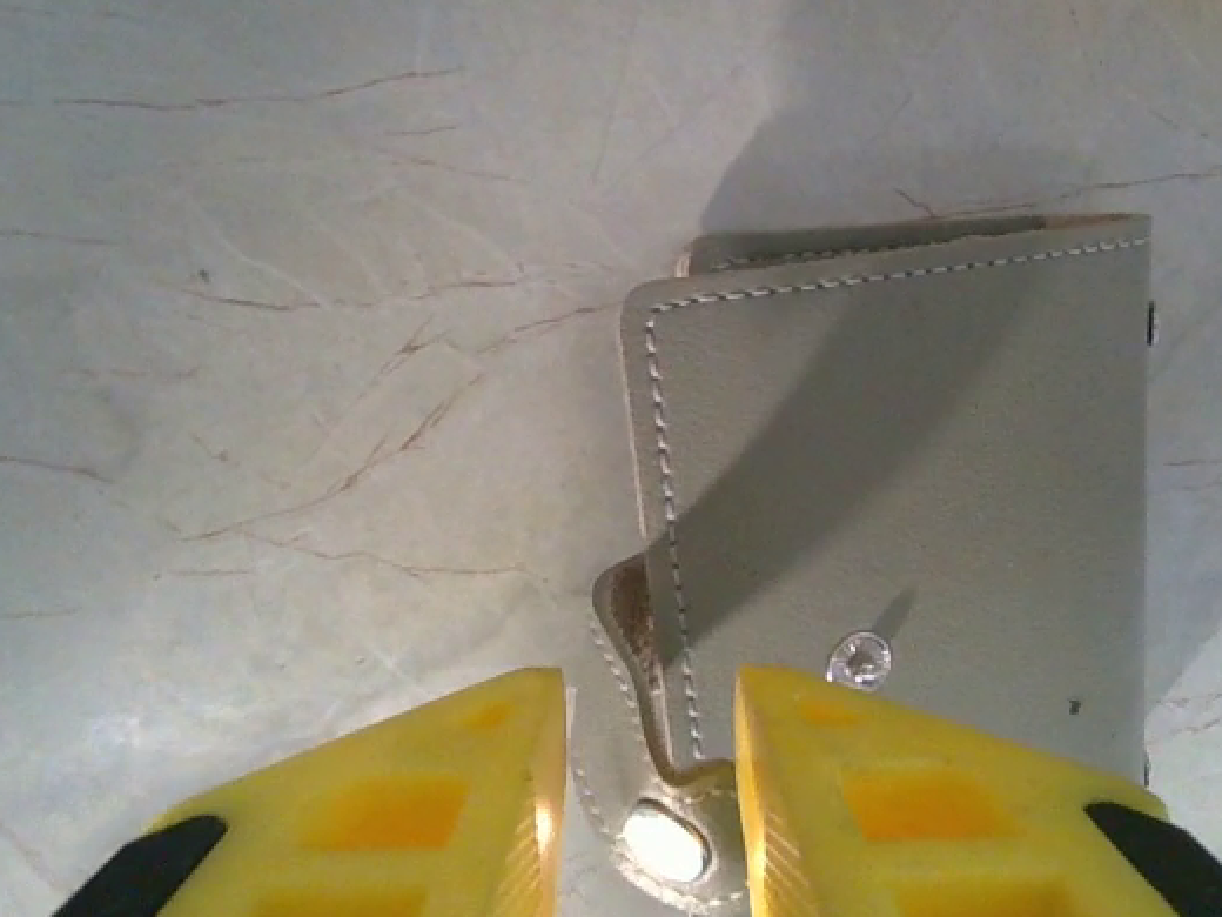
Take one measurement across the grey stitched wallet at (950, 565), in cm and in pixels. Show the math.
Physical size ≈ 7.7 cm
Edges: (612, 565), (1143, 565)
Size in pixels = 1143 - 612 = 531 px
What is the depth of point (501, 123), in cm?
11.5
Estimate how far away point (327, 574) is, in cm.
11.6
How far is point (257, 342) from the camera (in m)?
0.110
